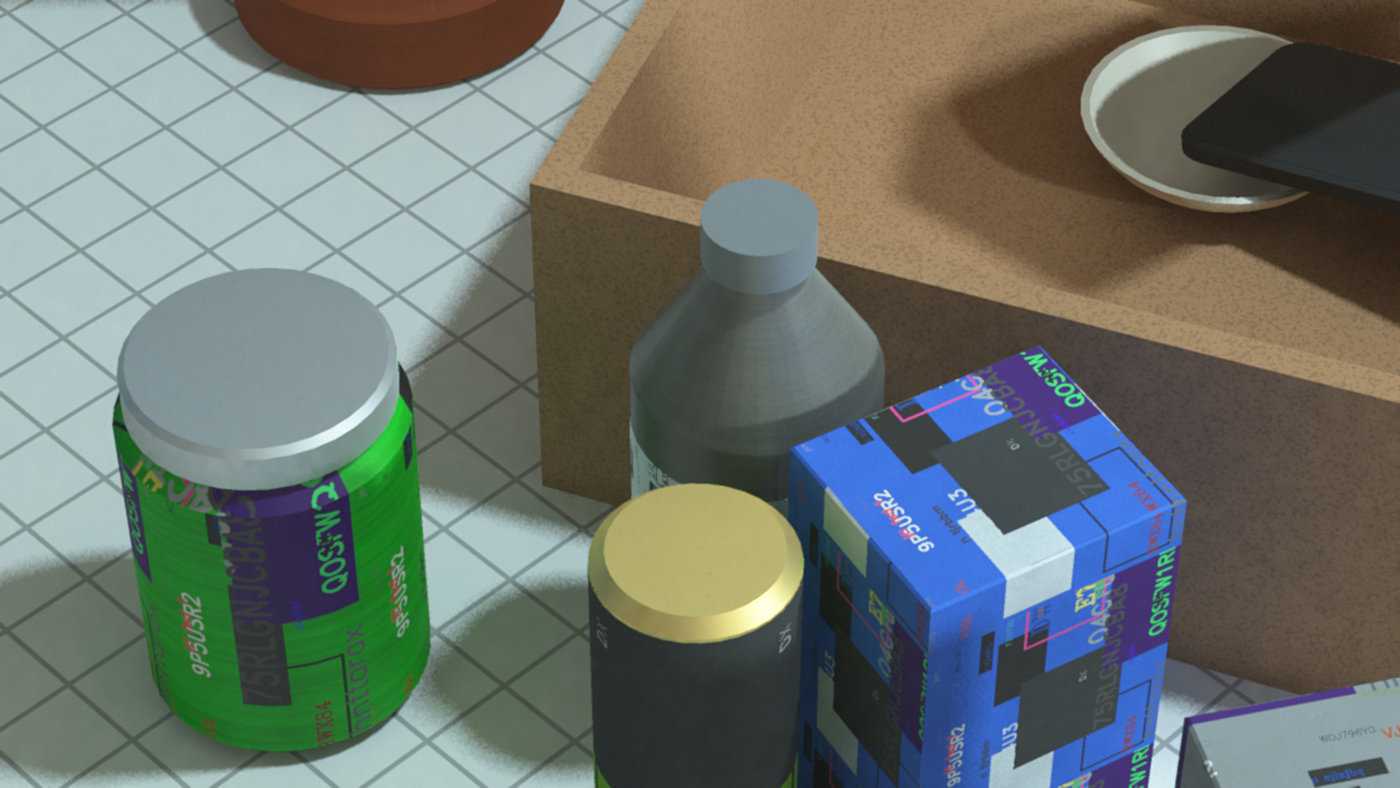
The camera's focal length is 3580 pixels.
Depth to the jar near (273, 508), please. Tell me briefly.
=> 36.7 inches or so.
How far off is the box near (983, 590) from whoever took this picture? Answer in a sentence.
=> That's 34.2 inches.
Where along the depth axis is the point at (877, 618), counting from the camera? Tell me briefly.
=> Roughly 35.2 inches.
